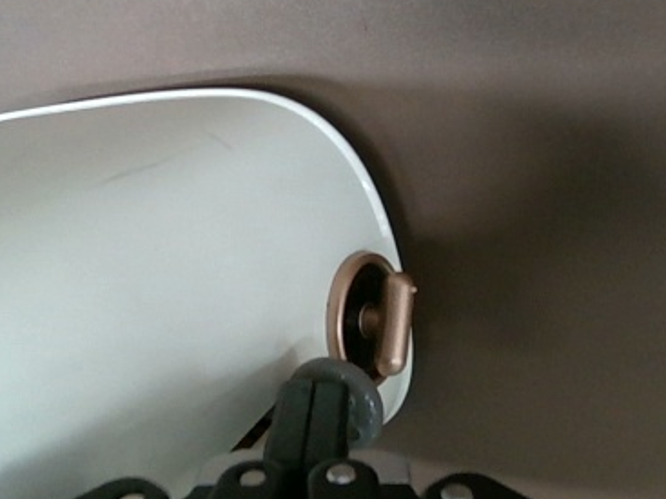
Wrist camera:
> The spot at (570, 13) or the spot at (11, 391): which one is farther away from the camera?
the spot at (570, 13)
> Along the viewing direction, how far away is the spot at (260, 9)? No need to be exact.
about 226 mm
> What's the z-distance of the spot at (271, 15) from the camera? No need to be exact.
about 225 mm
> Out of the spot at (543, 432) and the spot at (126, 224), which is closer in?
the spot at (126, 224)
> How far away from the viewer does the spot at (577, 325) sit? No need to be exact.
about 216 mm
> I want to know how far the spot at (577, 325) is from the spot at (543, 432). No need to be exact.
about 46 mm
> Taking depth into account, what's the distance between the spot at (570, 13) and the spot at (11, 391)? No need to be exact.
about 156 mm
> how far the spot at (126, 224) from the spot at (271, 15)
No need to be exact.
about 97 mm
